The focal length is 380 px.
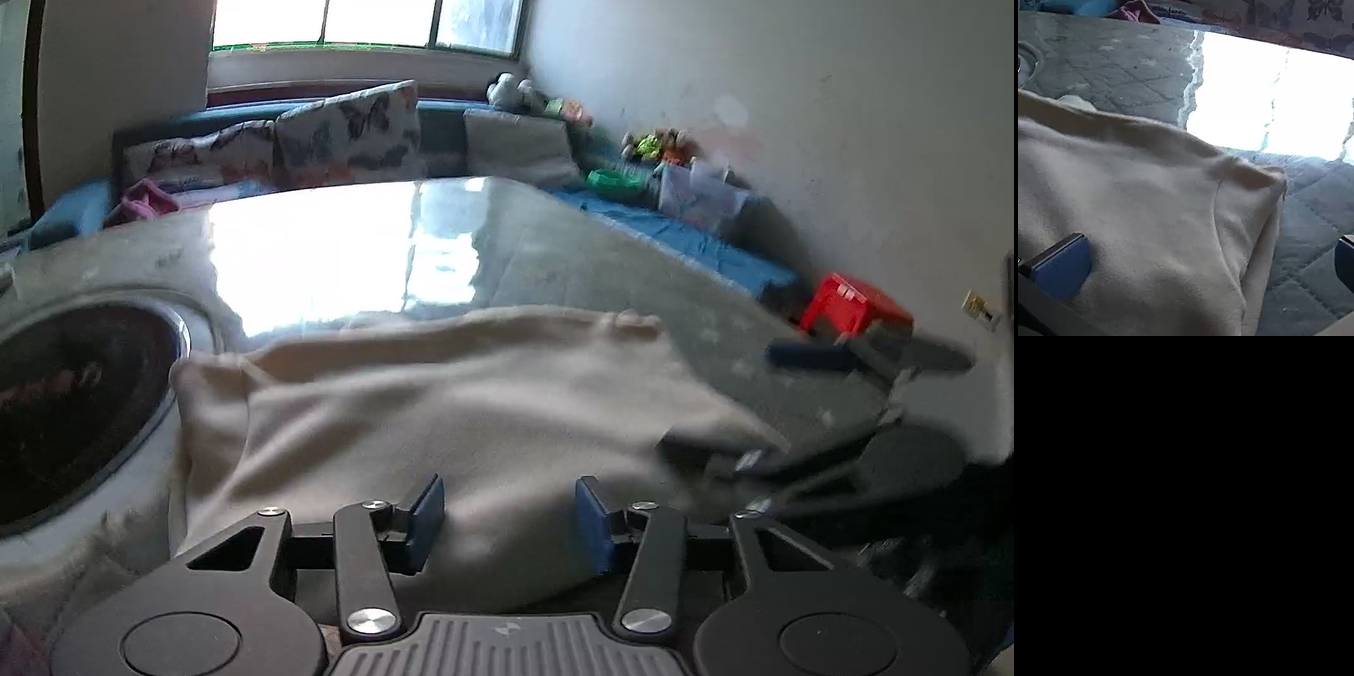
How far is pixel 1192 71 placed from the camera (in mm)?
432

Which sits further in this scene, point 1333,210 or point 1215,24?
point 1215,24

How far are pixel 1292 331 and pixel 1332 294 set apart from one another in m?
0.036

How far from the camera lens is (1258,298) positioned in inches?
6.30

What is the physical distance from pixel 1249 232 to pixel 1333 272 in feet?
0.181

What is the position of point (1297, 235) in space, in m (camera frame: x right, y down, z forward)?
(0.066, 0.040, 0.215)

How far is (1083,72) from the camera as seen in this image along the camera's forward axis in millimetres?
379

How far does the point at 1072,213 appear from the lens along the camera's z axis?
177 mm

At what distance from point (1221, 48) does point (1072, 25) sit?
0.247 m

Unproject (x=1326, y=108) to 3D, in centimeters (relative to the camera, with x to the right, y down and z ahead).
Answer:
(15.4, -6.4, 39.2)

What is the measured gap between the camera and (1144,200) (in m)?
0.194

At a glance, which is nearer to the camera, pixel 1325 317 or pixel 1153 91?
pixel 1325 317

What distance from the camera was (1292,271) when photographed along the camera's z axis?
19.0 centimetres

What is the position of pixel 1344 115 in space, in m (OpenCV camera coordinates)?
(0.172, -0.056, 0.383)

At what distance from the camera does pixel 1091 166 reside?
21.5cm

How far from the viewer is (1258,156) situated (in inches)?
11.22

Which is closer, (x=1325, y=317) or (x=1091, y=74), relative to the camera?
(x=1325, y=317)

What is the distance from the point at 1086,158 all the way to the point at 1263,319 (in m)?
0.134

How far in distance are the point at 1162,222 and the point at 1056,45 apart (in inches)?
15.08

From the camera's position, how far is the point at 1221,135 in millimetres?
303

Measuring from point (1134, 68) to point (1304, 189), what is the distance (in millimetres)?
253

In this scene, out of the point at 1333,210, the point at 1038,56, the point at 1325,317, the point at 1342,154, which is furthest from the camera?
the point at 1038,56

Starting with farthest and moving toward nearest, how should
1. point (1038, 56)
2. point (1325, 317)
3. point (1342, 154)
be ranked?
point (1038, 56) → point (1342, 154) → point (1325, 317)
